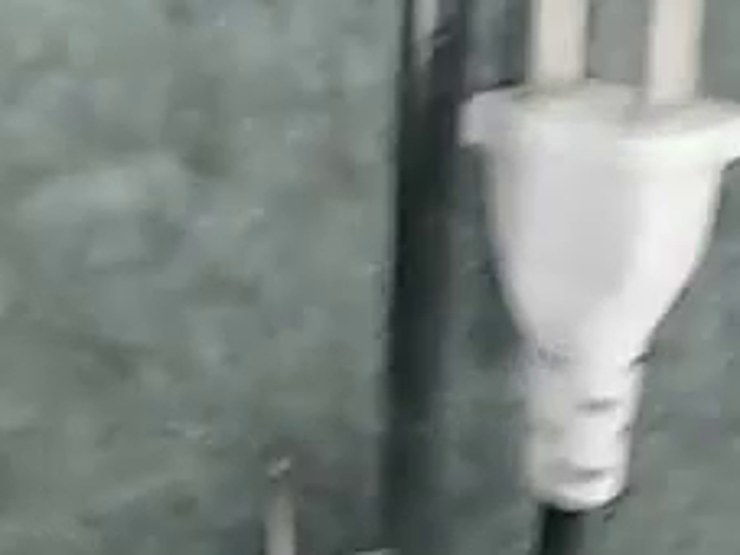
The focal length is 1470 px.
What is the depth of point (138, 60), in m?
0.136
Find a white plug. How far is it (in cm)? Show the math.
Position in the image: (607, 168)
Endpoints: (489, 161), (705, 244)
Apparent size = √((705 − 489)² + (244 − 161)²) = 231 px
Physical size ≈ 2.1 cm
Depth = focal length × physical size / apparent size = 1470 × 2.1 / 231 = 13.4 cm
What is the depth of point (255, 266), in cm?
14.6
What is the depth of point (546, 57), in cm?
14.1
